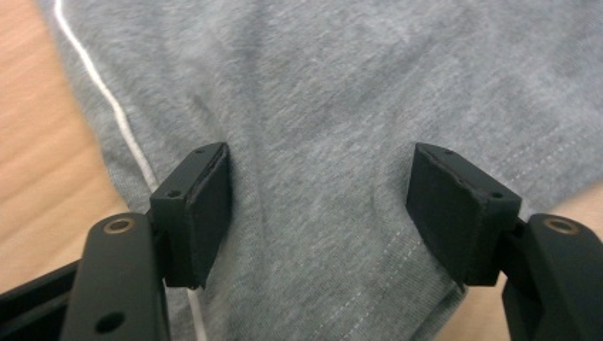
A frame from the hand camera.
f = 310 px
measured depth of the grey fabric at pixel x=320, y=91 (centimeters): 10.9
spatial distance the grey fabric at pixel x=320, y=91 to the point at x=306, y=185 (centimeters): 3.5
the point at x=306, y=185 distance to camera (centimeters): 9.8
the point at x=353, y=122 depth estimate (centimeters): 10.5
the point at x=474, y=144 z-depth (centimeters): 10.2
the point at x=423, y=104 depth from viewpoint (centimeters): 10.8
